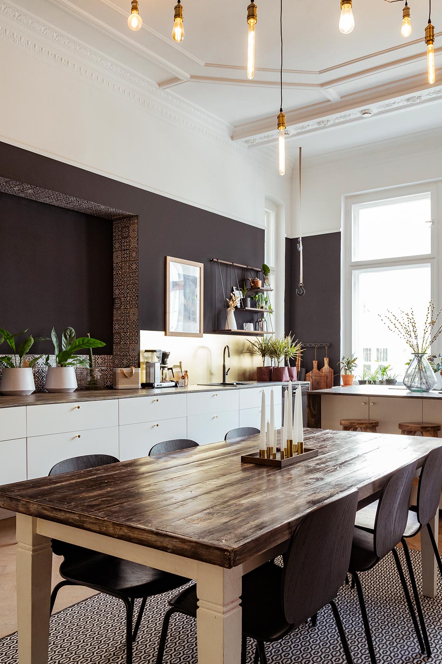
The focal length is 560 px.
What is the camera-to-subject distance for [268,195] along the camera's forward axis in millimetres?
7450

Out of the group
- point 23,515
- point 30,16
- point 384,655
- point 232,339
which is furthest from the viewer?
point 232,339

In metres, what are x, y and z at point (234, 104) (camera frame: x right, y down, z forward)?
(0.13, -2.37, 5.96)

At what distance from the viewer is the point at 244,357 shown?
690 cm

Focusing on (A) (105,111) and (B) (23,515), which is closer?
(B) (23,515)

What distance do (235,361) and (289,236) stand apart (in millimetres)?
2166

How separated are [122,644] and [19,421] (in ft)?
5.59

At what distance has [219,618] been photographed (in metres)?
1.33

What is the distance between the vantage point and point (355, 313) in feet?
24.3

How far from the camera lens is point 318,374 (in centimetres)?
739

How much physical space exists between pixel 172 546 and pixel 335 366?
20.5 feet

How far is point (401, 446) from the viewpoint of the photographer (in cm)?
285

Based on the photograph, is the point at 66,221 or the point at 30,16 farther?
the point at 66,221

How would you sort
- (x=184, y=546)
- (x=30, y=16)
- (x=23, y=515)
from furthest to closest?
(x=30, y=16) > (x=23, y=515) > (x=184, y=546)

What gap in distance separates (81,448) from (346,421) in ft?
7.16

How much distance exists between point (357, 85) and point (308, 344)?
3.29m

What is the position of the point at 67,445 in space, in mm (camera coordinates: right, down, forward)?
(-1097, 809, 3914)

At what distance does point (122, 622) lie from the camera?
260 centimetres

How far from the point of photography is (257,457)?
2425 mm

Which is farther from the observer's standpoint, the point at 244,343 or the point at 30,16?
the point at 244,343

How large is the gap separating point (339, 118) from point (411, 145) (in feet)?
4.14

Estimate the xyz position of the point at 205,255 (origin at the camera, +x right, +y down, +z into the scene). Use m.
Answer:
(-0.18, -0.84, 6.20)

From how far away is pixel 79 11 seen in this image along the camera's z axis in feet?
14.0
